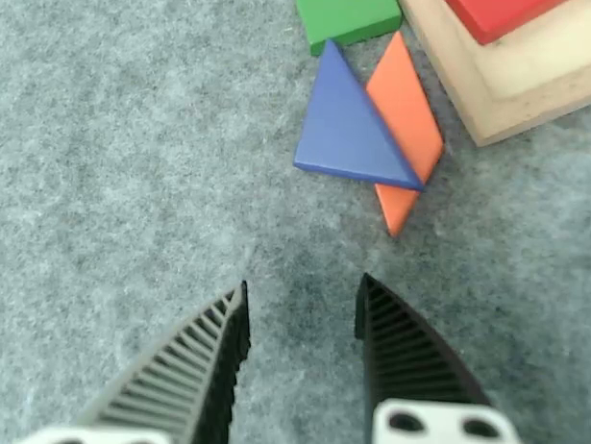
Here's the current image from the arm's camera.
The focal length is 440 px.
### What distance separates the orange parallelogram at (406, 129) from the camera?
~14.9 centimetres

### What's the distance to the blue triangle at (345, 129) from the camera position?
~15.1 centimetres

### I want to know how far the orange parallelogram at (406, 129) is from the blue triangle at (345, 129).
~2.1 centimetres

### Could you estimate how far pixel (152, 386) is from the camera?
~8.8 centimetres

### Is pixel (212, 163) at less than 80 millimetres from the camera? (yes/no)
no

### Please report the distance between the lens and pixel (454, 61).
~15.0 centimetres

